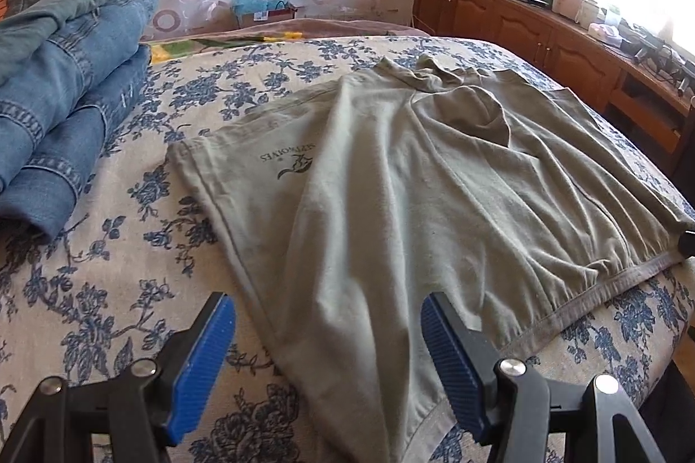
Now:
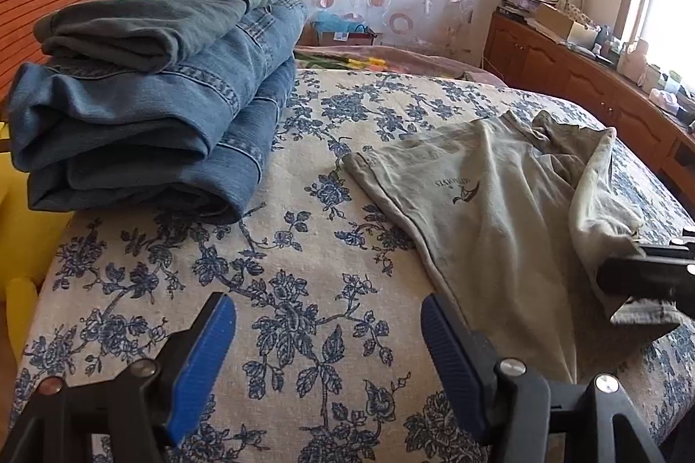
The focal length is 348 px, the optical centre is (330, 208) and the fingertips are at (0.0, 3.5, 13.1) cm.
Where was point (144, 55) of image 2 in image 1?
out of view
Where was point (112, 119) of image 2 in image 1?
out of view
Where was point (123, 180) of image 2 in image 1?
out of view
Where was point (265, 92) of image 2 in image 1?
[92, 99]
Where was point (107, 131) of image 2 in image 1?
out of view
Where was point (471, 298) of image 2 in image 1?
[279, 296]
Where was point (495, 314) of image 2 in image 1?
[300, 315]
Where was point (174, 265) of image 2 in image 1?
[11, 290]
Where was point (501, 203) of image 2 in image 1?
[335, 170]
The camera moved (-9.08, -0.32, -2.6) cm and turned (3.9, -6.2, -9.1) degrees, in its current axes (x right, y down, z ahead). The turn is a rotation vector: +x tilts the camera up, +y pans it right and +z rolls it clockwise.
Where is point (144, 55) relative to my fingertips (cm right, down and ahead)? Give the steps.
In image 1: out of view, so can't triangulate
Depth ≈ 14.6 cm
Right of the camera ≈ -9.5 cm
Down from the camera ≈ -7.8 cm
From the fingertips = (right, down, depth) - fingertips = (-9.5, -7.8, 14.6) - (0.0, 3.5, 13.1) = (-9.5, -11.3, 1.5) cm
Between the fingers? no
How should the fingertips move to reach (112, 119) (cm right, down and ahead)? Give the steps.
In image 1: out of view, so can't triangulate
Depth ≈ 13.3 cm
Right of the camera ≈ -10.0 cm
Down from the camera ≈ -4.1 cm
From the fingertips = (right, down, depth) - fingertips = (-10.0, -4.1, 13.3) - (0.0, 3.5, 13.1) = (-10.0, -7.6, 0.2) cm
Between the fingers? no
